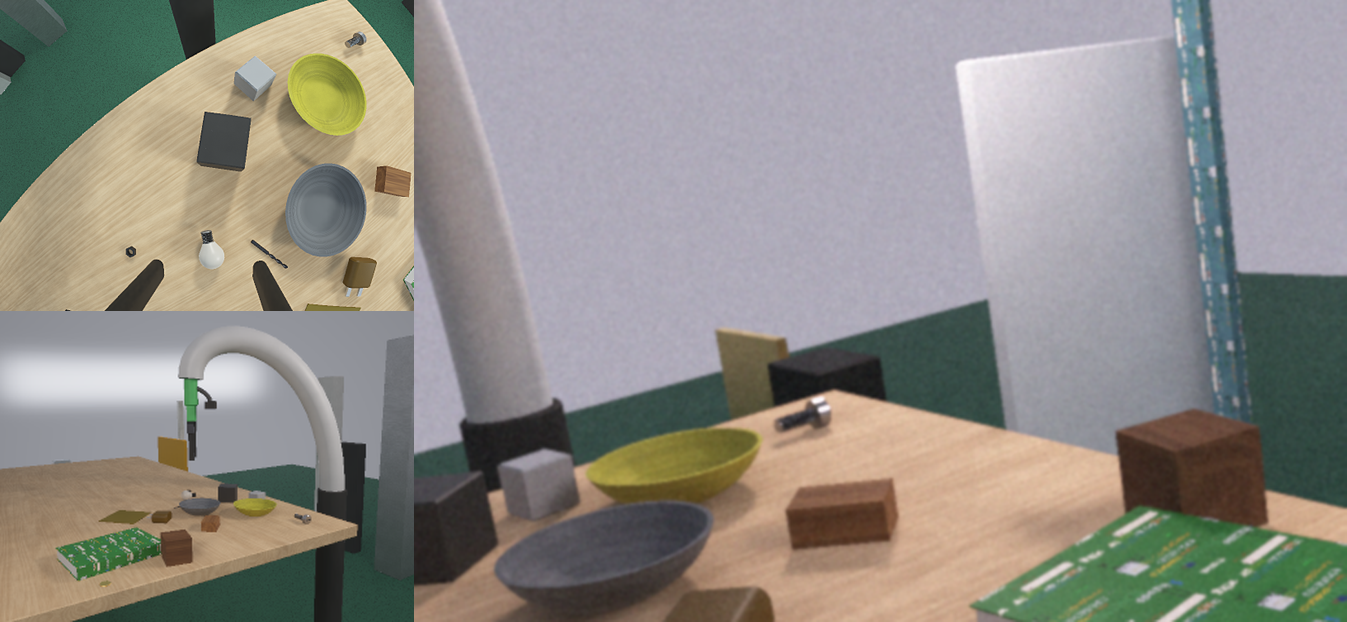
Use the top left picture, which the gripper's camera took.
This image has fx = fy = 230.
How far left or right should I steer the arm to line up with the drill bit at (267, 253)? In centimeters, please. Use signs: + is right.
6.7

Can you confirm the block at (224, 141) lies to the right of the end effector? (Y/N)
Y

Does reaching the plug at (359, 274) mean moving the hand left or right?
right

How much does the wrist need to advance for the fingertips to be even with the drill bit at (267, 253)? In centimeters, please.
12.7

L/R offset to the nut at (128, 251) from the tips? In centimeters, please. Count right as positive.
-11.5

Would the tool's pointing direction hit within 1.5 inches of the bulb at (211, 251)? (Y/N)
Y

